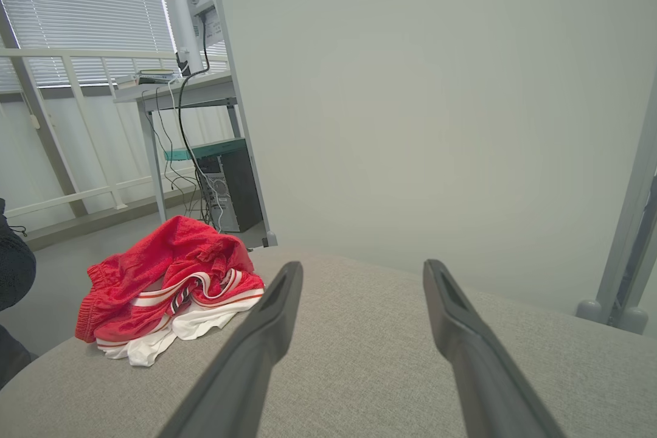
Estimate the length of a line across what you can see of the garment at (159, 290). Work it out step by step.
Actual size ≈ 13.8 cm
Edges: (133, 246), (188, 338)
Size in pixels = √((188 - 133)² + (338 - 246)²) = 107 px
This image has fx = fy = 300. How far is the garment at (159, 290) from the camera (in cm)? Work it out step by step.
Depth = focal length · actual size / size in pixels = 300 · 13.8 / 107 = 38.7 cm
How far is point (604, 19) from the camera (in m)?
0.42
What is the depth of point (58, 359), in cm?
37.8
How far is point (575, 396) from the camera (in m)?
0.26
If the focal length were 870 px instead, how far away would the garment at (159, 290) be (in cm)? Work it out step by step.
Depth = focal length · actual size / size in pixels = 870 · 13.8 / 107 = 112.2 cm
